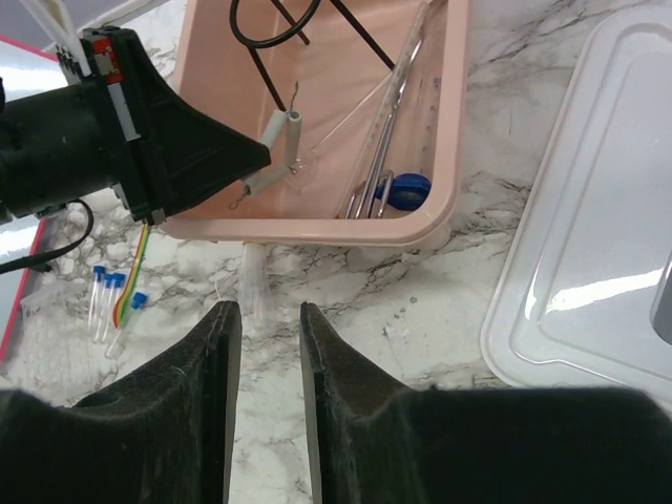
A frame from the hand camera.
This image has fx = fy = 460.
Prompt: Relative to my fingertips, how far to the side is the white lid seen at (611, 273)?
Response: right: 8.8 inches

Prompt: How much further along its pointing direction must the tool tip go to reach the level of the white lid seen at (611, 273)?
Response: approximately 4.0 inches

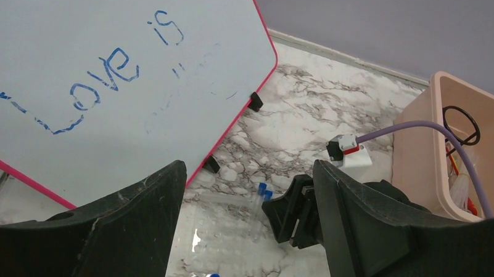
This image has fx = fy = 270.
Prompt: Relative to my fingertips, how far to the side is the whiteboard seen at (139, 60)?
Response: left: 5.6 inches

Prompt: How much further along its pointing direction must the tool tip go to reach the level of the pink rectangular plastic tub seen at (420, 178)?
Response: approximately 5.6 inches

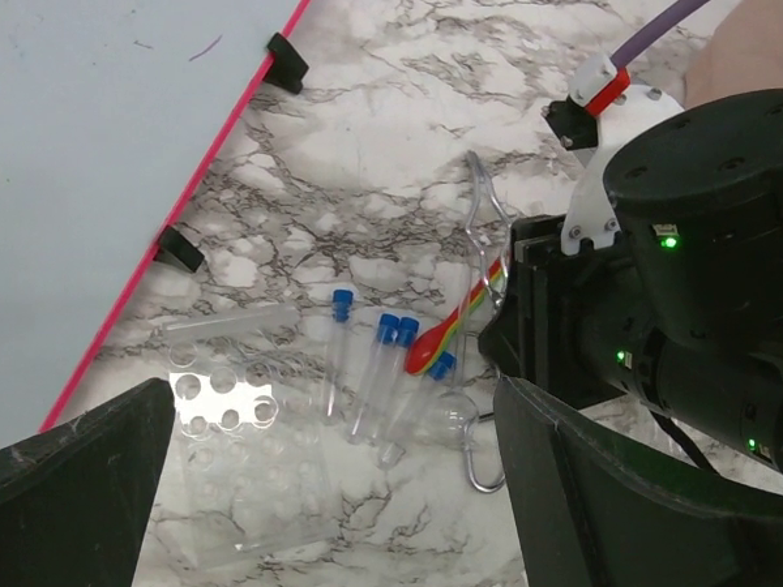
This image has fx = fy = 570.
Prompt: Relative to my fingertips, how far to the side is the whiteboard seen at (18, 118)?
Response: left: 6.1 inches

Prompt: How much further along its pointing direction must the tool tip go to reach the level of the whiteboard?
Response: approximately 6.5 inches

